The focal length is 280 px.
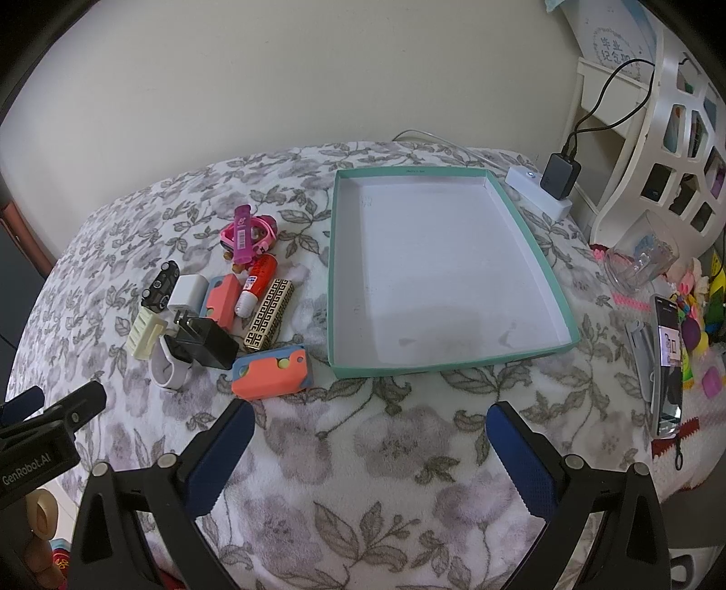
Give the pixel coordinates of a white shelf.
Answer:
[671, 136]

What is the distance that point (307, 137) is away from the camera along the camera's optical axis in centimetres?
49.0

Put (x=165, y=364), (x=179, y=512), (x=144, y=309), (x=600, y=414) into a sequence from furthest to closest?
(x=165, y=364)
(x=144, y=309)
(x=600, y=414)
(x=179, y=512)

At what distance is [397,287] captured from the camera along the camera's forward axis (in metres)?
0.279

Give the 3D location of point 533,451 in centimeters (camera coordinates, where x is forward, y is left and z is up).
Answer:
(7.0, -5.2, -4.1)

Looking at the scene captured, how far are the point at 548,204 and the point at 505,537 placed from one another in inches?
16.94

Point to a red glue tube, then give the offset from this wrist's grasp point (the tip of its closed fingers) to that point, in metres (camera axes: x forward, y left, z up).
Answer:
[257, 284], offset (0.144, 0.117, 0.073)

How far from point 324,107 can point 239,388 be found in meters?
0.531

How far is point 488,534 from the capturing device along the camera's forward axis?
0.156 m

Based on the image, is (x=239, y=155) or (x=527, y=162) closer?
(x=527, y=162)

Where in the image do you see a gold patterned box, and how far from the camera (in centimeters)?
[268, 316], 25.5 centimeters

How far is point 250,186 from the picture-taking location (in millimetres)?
411

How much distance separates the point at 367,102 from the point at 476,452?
1.929 ft

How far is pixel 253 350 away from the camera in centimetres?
24.3

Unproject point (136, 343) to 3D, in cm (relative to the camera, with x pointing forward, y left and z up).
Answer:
(21.4, 23.9, -2.4)

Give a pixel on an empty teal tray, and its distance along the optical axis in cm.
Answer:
[338,272], 29.3 cm

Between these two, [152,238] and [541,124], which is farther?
[541,124]

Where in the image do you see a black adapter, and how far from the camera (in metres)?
[558, 177], 0.299 metres

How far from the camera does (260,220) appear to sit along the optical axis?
0.955ft

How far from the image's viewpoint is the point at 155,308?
27.2 centimetres

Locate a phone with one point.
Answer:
(667, 363)

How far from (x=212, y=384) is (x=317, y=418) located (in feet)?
0.366

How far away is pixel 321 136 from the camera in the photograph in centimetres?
49.1
